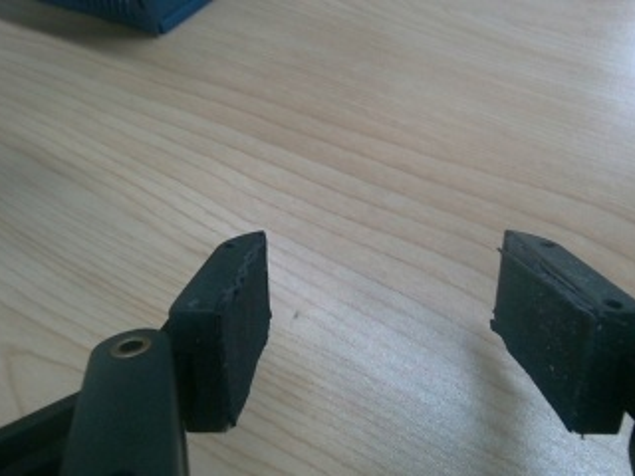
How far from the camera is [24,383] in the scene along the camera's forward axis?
0.130 metres

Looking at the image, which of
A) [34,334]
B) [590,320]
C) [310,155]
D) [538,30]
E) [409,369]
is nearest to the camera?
[590,320]

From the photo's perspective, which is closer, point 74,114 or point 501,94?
point 501,94

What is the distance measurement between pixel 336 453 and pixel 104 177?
0.139 metres

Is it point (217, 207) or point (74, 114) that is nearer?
point (217, 207)

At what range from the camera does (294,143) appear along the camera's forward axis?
0.174 meters

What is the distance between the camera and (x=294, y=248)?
144 millimetres

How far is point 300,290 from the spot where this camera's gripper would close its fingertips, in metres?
0.033

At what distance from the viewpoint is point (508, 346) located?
10.7 cm

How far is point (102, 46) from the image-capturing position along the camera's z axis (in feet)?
0.797

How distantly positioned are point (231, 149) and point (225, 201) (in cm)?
2.8

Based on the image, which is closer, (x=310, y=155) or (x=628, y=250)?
(x=628, y=250)

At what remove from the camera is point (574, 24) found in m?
0.196

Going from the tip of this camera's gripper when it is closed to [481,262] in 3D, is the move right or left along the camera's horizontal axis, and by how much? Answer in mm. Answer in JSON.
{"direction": "right", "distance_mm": 34}

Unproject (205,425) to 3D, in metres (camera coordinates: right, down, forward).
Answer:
(-0.018, 0.031, 0.073)

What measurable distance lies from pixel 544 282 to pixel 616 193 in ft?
0.293

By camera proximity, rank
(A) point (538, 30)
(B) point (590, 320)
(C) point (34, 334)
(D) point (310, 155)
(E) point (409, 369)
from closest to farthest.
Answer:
(B) point (590, 320), (E) point (409, 369), (C) point (34, 334), (D) point (310, 155), (A) point (538, 30)

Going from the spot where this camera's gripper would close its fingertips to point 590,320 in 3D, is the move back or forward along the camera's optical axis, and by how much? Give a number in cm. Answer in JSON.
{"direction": "back", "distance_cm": 4.8}

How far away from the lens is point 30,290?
0.150m

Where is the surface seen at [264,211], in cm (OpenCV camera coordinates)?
(-1.8, -1.0, 15.6)

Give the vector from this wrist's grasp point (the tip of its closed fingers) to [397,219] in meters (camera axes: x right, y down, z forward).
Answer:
(0.011, -0.013, 0.034)

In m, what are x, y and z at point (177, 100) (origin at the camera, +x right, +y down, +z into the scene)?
(-0.064, -0.064, 0.203)

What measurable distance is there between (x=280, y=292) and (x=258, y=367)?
0.024m

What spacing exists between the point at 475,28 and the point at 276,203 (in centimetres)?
13.7

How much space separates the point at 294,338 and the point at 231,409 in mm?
53

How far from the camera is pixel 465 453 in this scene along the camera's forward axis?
0.102 metres

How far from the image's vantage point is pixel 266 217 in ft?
0.506
